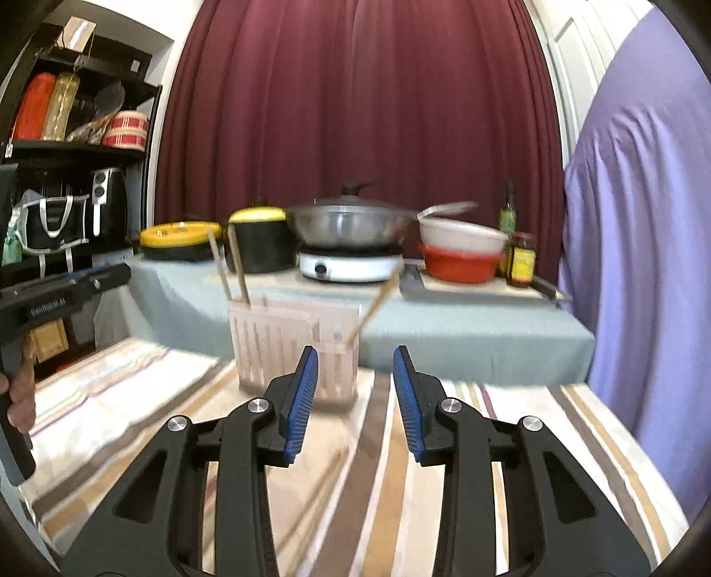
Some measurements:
depth reading for the surface at (338,499): 211 mm
camera-nearest of the surface at (261,381) and the surface at (316,185): The surface at (261,381)
camera-to-surface at (344,116) distance: 887 mm
viewer distance to the surface at (531,194): 706 mm
line length the surface at (261,381) to the surface at (344,116): 937 mm
